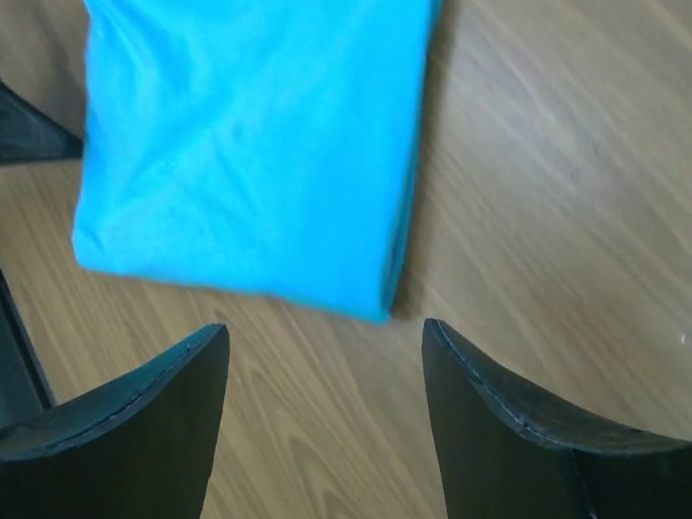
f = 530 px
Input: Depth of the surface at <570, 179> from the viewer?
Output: around 22.8 centimetres
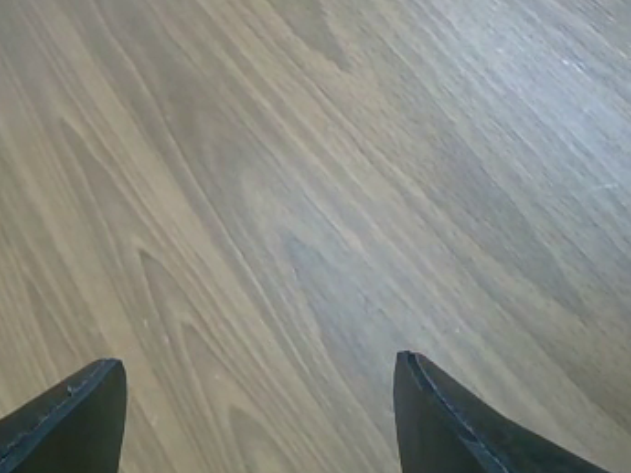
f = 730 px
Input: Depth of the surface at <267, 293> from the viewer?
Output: around 30.0 centimetres
